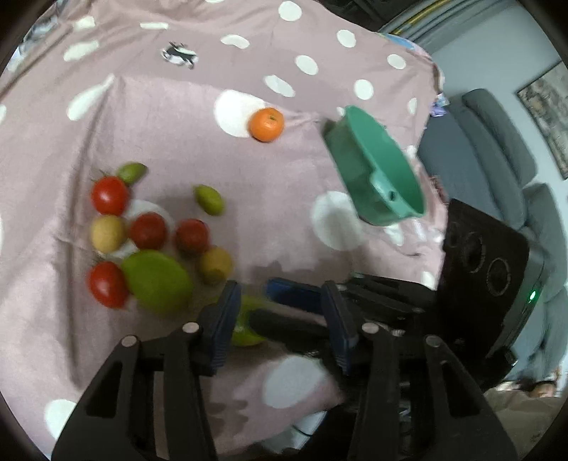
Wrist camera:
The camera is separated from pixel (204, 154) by 202 mm.
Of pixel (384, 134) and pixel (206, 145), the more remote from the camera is pixel (384, 134).
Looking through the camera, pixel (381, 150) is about 379 mm away.
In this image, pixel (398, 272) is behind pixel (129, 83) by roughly 161 mm.
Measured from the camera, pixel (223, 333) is 81 mm away.
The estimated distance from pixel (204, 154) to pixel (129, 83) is 129 mm.
